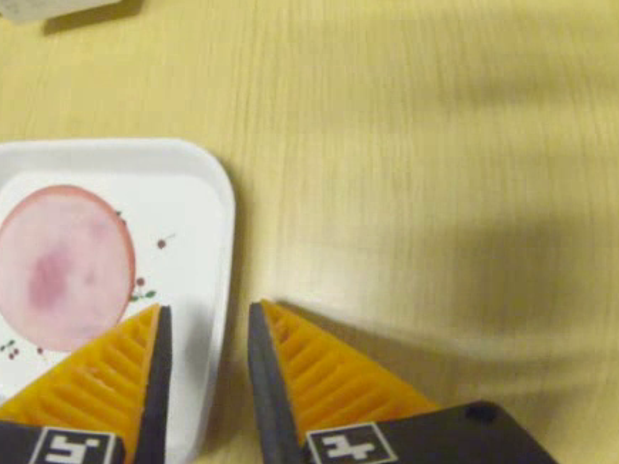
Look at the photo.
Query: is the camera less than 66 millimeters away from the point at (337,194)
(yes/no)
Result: no
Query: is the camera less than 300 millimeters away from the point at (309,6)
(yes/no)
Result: yes
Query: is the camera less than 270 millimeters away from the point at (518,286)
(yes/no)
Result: yes
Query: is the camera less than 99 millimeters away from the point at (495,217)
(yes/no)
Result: no
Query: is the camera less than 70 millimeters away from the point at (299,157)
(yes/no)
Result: no
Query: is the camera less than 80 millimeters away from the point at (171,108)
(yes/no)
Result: no
